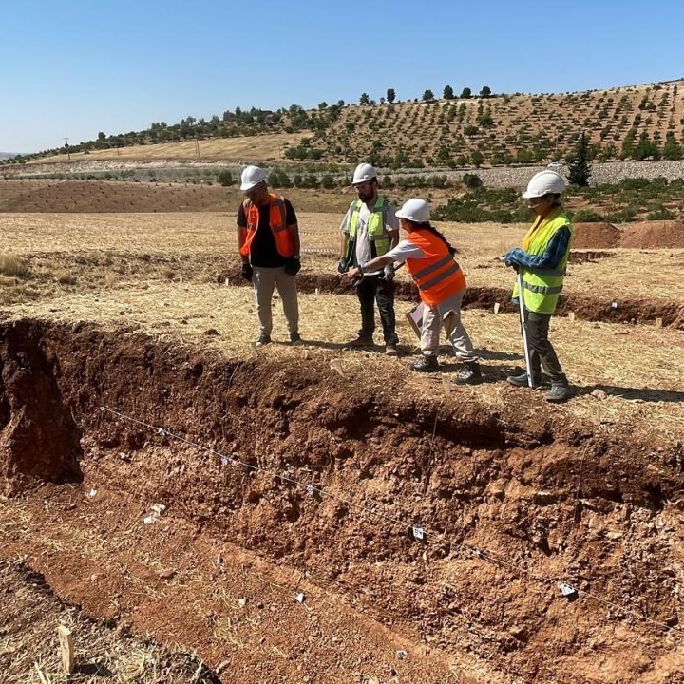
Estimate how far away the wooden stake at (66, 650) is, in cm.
358.4
